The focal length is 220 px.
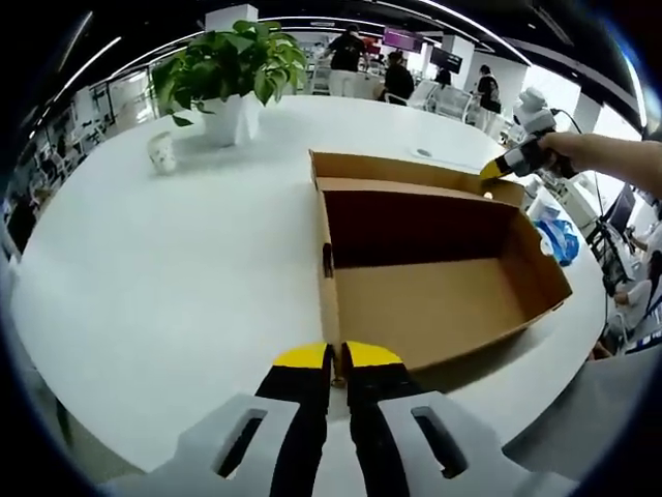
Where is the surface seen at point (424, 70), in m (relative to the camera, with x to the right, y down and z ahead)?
(1.652, -3.364, 2.927)

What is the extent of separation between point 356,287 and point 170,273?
9.03 inches

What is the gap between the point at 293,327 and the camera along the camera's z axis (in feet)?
0.650

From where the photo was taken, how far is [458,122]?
2.947 ft

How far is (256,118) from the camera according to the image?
44.4 centimetres

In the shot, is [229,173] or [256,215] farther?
[229,173]

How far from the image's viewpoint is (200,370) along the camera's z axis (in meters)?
0.153

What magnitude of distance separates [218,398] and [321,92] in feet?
10.538

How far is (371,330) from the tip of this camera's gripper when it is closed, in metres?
0.082

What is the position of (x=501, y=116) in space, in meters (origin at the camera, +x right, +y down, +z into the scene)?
(3.014, -2.410, 2.646)

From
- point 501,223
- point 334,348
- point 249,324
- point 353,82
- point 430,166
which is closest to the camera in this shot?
point 334,348

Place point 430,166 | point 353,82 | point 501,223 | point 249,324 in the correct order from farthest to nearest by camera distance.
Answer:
1. point 353,82
2. point 430,166
3. point 501,223
4. point 249,324

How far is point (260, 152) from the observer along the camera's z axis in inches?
16.19

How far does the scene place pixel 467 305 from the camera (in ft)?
0.720

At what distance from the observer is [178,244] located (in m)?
0.242

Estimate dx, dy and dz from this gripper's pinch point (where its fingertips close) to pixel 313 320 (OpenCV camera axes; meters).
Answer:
(-0.021, 0.021, 0.080)

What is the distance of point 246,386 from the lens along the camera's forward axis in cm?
15.4

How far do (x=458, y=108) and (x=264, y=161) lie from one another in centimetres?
347.7

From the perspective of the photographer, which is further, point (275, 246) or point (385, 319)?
point (275, 246)

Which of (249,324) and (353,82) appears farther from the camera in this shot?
(353,82)

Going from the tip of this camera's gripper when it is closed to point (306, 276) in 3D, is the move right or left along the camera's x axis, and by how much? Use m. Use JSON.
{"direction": "left", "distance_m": 0.032}

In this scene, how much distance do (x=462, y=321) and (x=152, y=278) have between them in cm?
38.1

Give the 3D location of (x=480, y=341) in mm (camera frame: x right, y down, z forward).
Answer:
(159, 105, 190)

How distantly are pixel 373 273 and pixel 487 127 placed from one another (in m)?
4.165

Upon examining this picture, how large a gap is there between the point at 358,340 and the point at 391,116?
792 millimetres

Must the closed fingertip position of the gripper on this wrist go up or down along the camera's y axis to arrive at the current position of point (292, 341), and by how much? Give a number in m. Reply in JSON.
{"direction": "down", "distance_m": 0.038}

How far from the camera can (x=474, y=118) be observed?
271.2cm
